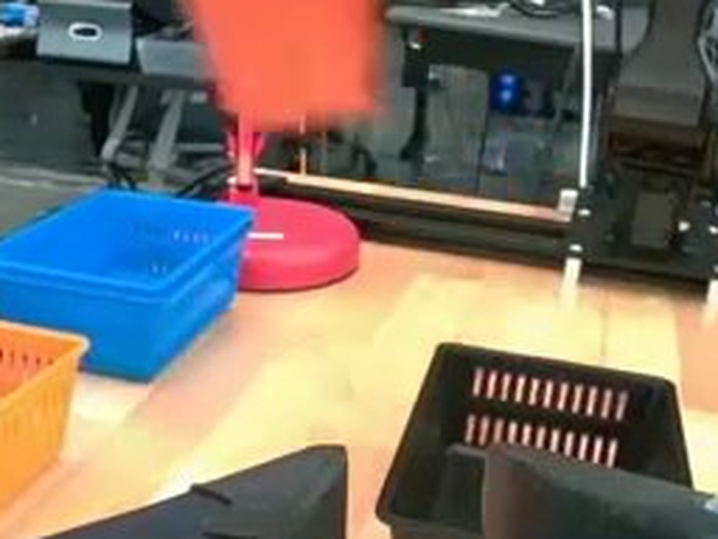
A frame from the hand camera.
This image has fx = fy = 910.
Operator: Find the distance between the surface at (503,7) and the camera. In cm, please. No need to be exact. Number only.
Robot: 128
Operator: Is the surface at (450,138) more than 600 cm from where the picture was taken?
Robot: No.
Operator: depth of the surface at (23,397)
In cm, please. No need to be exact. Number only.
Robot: 38
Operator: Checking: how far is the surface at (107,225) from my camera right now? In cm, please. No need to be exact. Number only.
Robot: 61
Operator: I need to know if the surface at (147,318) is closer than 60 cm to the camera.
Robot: Yes.
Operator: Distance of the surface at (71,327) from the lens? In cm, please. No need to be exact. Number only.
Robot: 50
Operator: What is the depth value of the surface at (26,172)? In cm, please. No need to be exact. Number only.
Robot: 334
